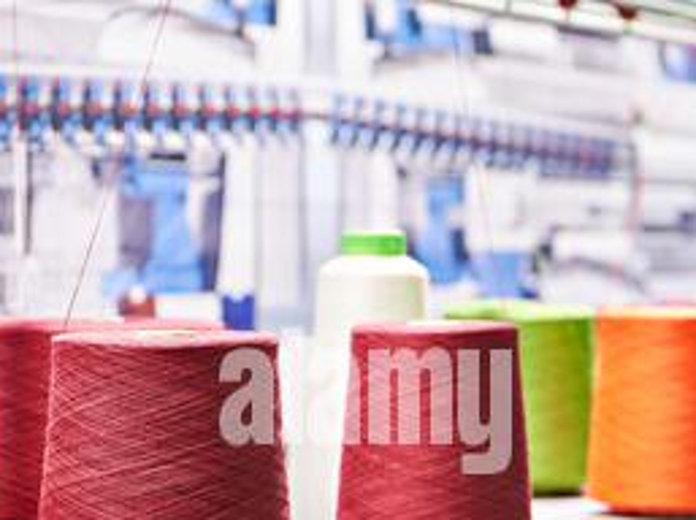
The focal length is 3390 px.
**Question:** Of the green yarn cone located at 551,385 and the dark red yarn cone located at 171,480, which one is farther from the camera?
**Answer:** Of the dark red yarn cone located at 171,480 and the green yarn cone located at 551,385, the one sitting further away is the green yarn cone.

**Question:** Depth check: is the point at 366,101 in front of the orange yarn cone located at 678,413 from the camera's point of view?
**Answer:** No.

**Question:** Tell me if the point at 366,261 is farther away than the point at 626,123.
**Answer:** No.

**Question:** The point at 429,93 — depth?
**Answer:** Relative to the camera, the point at 429,93 sits at a depth of 3.52 m.

